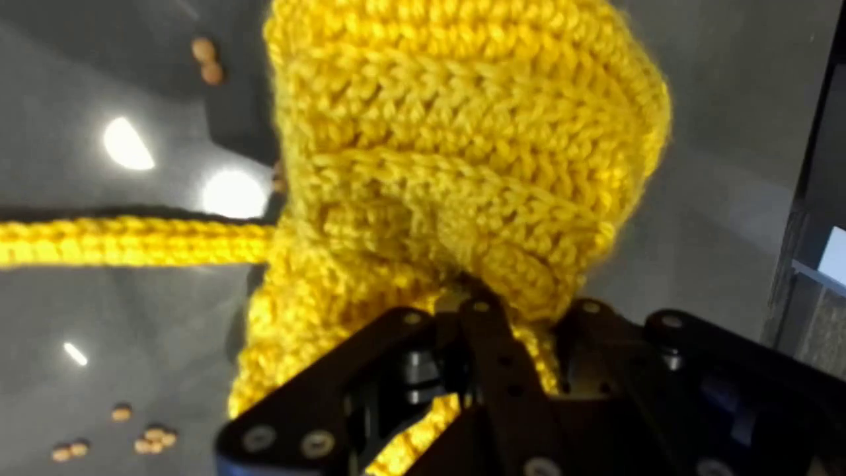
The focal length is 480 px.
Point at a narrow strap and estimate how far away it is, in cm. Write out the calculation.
Position in the image: (132, 242)
Endpoints: (136, 217), (137, 266)
Size in the image = sqrt((137 - 136)^2 + (266 - 217)^2) = 49 px
Physical size: about 1.5 cm
Depth = focal length * physical size / size in the image = 480 * 1.5 / 49 = 14.7 cm
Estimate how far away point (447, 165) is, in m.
0.120
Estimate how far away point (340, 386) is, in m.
0.095
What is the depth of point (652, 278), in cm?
25.3
